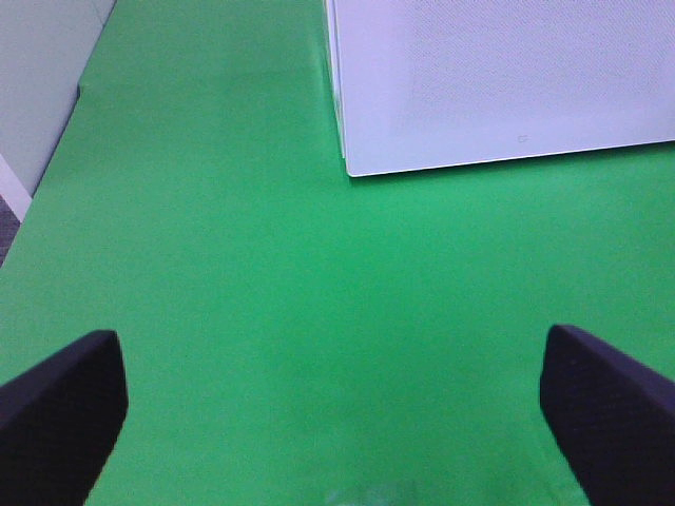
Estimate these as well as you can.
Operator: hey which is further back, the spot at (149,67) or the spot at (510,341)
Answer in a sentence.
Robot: It's the spot at (149,67).
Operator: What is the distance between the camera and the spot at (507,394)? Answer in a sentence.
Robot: I'd say 15.0 inches.
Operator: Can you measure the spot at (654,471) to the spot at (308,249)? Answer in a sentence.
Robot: I'd say 16.5 inches.
